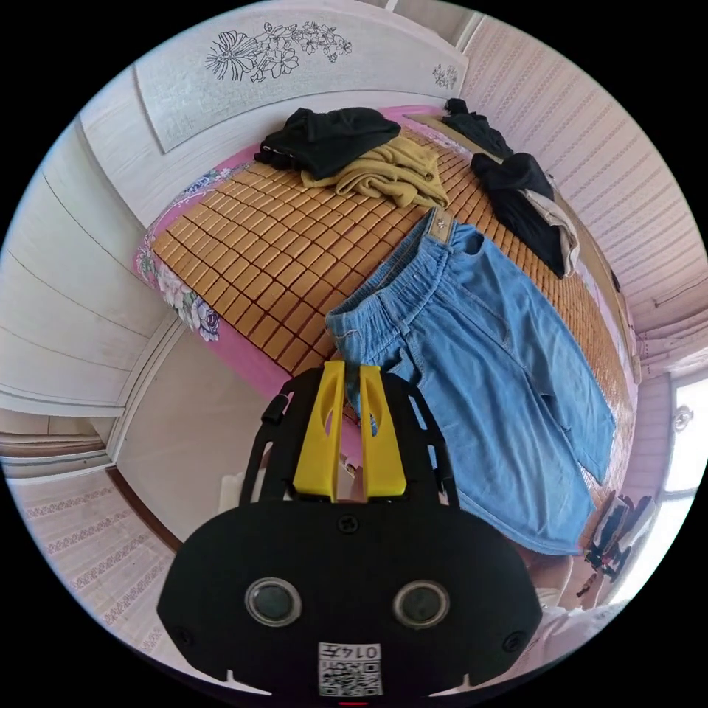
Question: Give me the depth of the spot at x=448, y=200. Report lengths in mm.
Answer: About 327 mm.

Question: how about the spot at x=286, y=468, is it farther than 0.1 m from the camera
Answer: No.

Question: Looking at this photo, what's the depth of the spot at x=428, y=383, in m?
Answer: About 0.261 m.

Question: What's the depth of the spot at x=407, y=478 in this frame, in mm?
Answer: About 63 mm.

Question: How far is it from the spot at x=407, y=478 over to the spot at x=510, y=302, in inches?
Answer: About 14.8 in.

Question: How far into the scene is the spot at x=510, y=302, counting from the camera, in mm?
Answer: About 302 mm.

